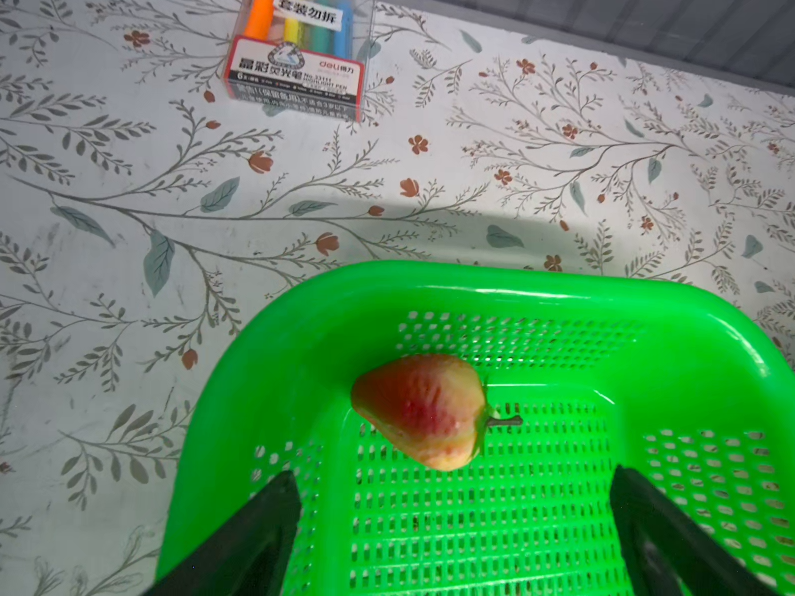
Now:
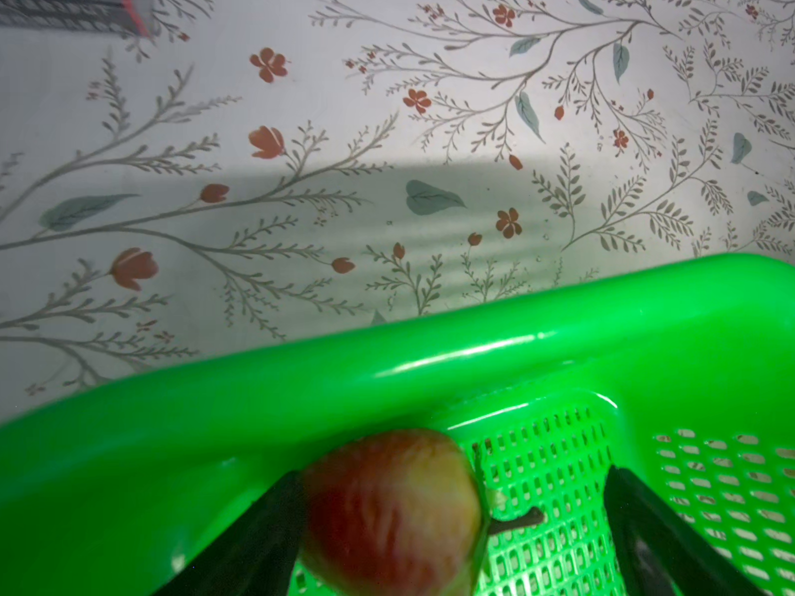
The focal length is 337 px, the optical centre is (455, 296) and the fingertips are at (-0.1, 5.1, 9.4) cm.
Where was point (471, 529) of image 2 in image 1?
[478, 409]
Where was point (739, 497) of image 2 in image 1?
[700, 481]
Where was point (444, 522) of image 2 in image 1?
[464, 399]
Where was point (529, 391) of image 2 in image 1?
[551, 375]
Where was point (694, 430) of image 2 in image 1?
[672, 430]
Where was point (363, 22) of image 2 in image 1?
[476, 126]
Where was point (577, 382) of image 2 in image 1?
[588, 381]
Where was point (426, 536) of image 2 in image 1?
[453, 404]
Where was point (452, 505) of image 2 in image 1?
[469, 393]
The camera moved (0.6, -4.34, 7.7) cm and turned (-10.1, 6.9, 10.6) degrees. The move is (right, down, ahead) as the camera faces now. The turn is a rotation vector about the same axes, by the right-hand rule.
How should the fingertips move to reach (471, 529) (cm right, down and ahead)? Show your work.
Match in image 1: (478, 409)
Lens distortion: small
Corrected for the turn = (478, 409) rotated by (10.1, -6.9, -10.6) degrees = (452, 344)
Shift in y = 344 − 529 = -185 px
Pixels from centre = 344 − 296 = 48 px
Depth = (focal length × move down − pixels from centre × move ahead) ÷ shift = (337 × (-4.34) − 48 × 7.7) ÷ (-185) = (-1462.58 − 369.6) ÷ (-185) = -1832.18 ÷ (-185) = 9.9 cm
Right of the camera ≈ 0.5 cm
Down from the camera ≈ 6.4 cm
Offset = (right, down, depth) − fingertips = (0.5, 6.4, 9.9) − (-0.1, 5.1, 9.4) = (0.6, 1.3, 0.5) cm
Is that point where the fingertips would close? maybe
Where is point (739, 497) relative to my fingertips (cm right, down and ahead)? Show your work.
Match in image 1: (700, 481)
Lens distortion: small
Corrected for the turn = (700, 481) rotated by (10.1, -6.9, -10.6) degrees = (650, 363)
Shift in y = 363 − 497 = -134 px
Pixels from centre = 363 − 296 = 67 px
Depth = (focal length × move down − pixels from centre × move ahead) ÷ shift = (337 × (-4.34) − 67 × 7.7) ÷ (-134) = (-1462.58 − 515.9) ÷ (-134) = -1978.48 ÷ (-134) = 14.8 cm
Right of the camera ≈ 12.5 cm
Down from the camera ≈ 8.3 cm
Offset = (right, down, depth) − fingertips = (12.5, 8.3, 14.8) − (-0.1, 5.1, 9.4) = (12.6, 3.2, 5.4) cm
Is that point where the fingertips would close? no
